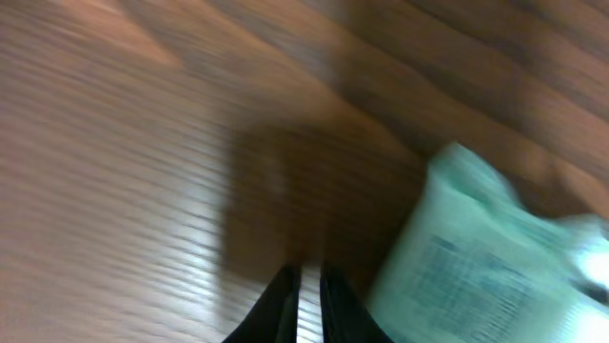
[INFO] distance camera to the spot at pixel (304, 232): 9.7 cm
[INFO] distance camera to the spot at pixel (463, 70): 8.9 cm
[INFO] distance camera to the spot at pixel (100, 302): 10.2 cm
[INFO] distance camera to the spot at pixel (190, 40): 8.8 cm
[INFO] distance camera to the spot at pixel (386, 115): 9.1 cm
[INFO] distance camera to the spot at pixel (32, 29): 8.8 cm
